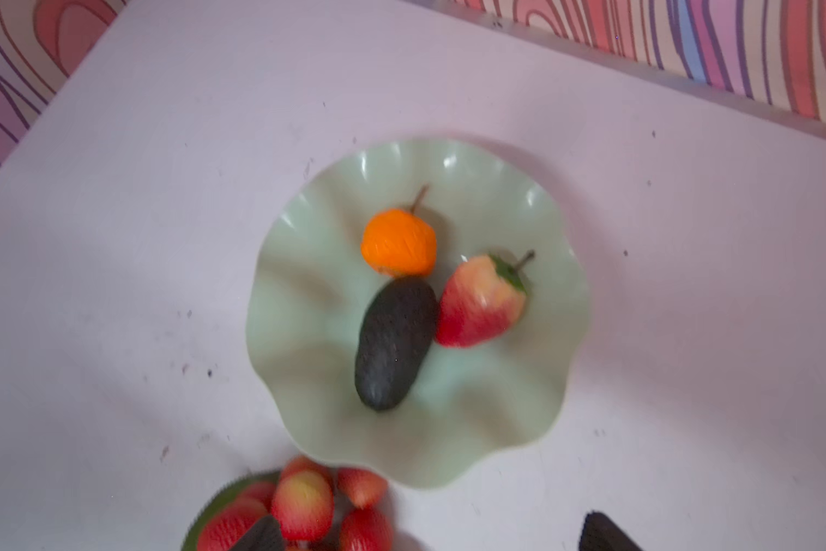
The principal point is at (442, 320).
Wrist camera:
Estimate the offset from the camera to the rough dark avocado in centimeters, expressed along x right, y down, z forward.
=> (-2.1, 0.4, 24.9)
